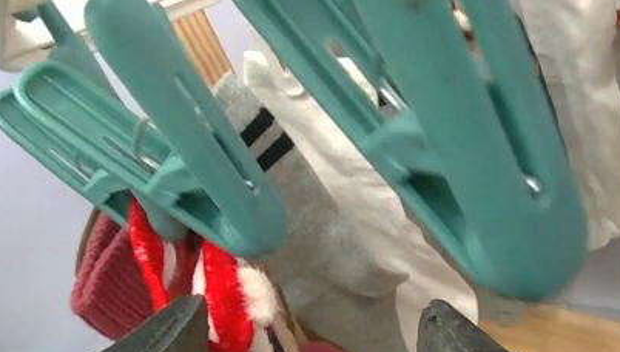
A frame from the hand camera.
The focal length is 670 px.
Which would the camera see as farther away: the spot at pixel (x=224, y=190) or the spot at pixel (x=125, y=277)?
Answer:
spot at pixel (x=125, y=277)
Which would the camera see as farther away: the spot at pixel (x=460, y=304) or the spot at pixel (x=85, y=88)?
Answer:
spot at pixel (x=460, y=304)
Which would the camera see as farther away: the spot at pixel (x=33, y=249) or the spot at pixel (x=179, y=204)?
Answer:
spot at pixel (x=33, y=249)
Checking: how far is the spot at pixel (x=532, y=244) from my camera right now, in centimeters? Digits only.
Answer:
7.0
